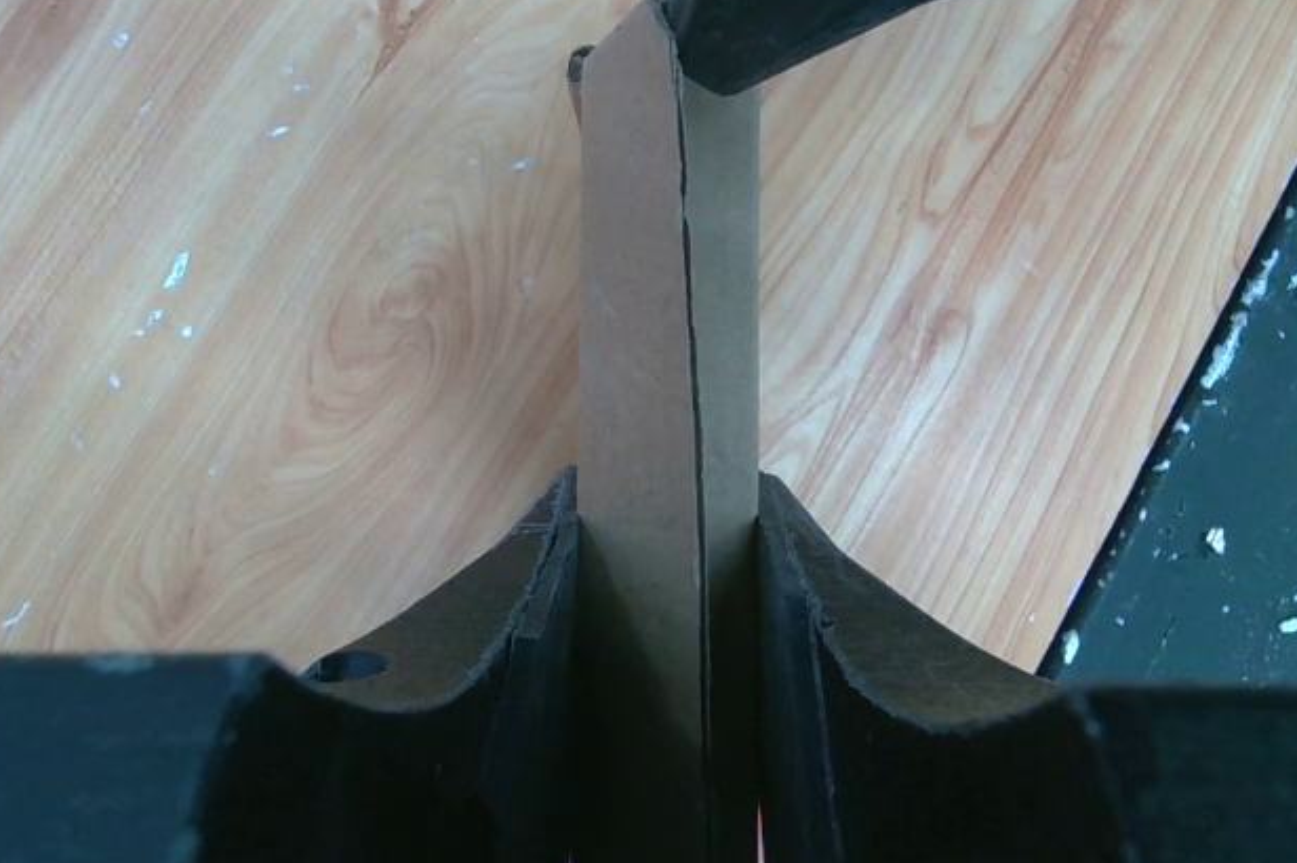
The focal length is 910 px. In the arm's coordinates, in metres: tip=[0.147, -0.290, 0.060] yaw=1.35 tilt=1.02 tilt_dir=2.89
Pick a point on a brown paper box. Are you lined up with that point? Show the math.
Brown paper box: pixel (672, 135)
Where the gripper would land, going straight down: (670, 491)
Error right in the picture: about -0.003 m
Error up in the picture: about 0.044 m
Picture right, in the arm's axes = (cos(yaw), sin(yaw)) = (cos(1.35), sin(1.35)) = (0.219, 0.976)
Picture up, in the arm's axes = (-sin(yaw), cos(yaw)) = (-0.976, 0.219)
Move = error right * picture right + error up * picture up = -0.003 * (0.219, 0.976) + 0.044 * (-0.976, 0.219) = (-0.044, 0.007) m
Goal = tip + move = (0.147, -0.290) + (-0.044, 0.007) = (0.103, -0.283) m
Distance to move = sqrt((-0.044)^2 + 0.007^2) = 0.045 m
Lined up (within 0.02 m)? 0.045 >= 0.02, so no
